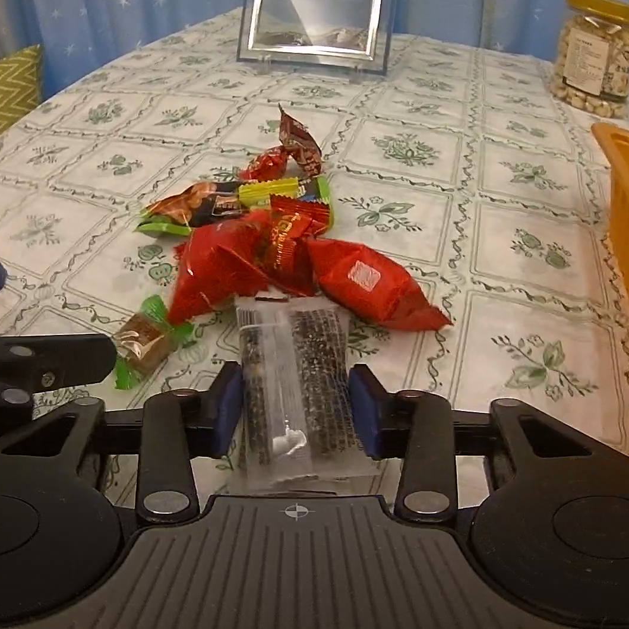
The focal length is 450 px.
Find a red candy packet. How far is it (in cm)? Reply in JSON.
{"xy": [361, 278], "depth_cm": 17.7}
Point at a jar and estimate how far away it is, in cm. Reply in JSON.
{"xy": [599, 37], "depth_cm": 34.7}
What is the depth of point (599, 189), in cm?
27.5
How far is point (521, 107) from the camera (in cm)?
39.2
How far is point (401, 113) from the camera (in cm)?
36.6
